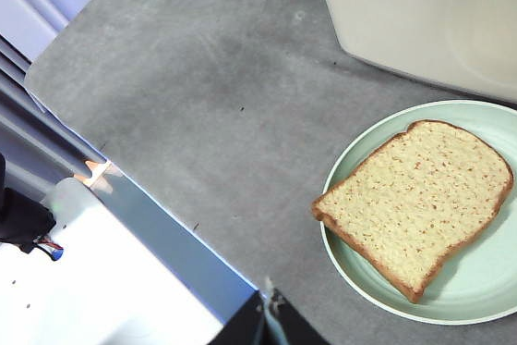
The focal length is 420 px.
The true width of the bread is 140 millimeters.
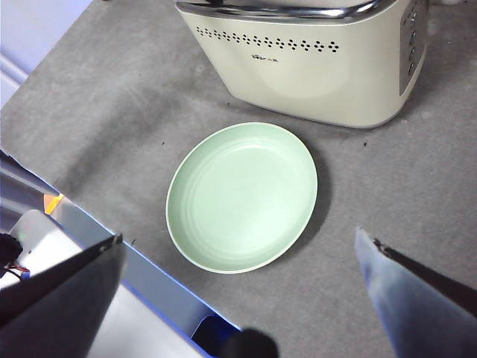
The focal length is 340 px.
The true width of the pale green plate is 197 millimeters.
